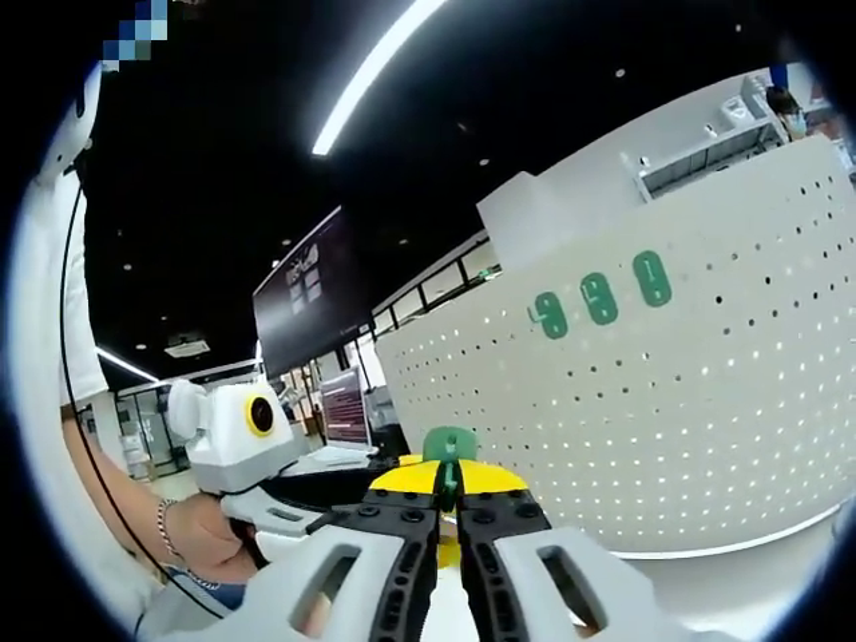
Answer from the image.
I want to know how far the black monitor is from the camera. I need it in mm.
about 736 mm
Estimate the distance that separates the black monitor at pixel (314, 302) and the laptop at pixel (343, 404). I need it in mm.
about 330 mm
